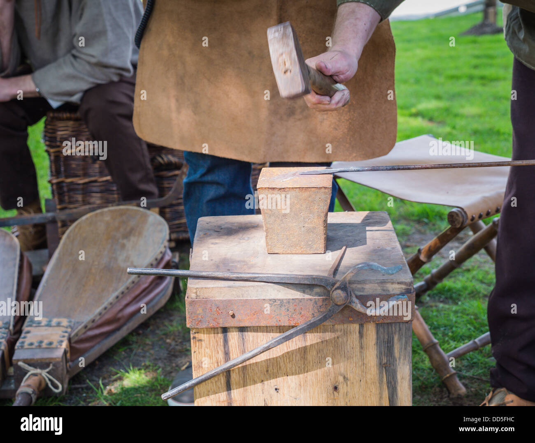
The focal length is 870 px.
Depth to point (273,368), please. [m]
around 1.47 meters

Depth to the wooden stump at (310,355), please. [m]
around 1.46 meters

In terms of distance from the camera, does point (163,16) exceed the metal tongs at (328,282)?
yes

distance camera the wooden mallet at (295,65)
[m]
around 1.37 meters

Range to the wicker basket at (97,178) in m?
around 2.72 meters

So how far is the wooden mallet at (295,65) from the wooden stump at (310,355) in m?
around 0.48 meters

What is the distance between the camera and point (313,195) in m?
around 1.49 meters

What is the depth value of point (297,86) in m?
around 1.37 meters

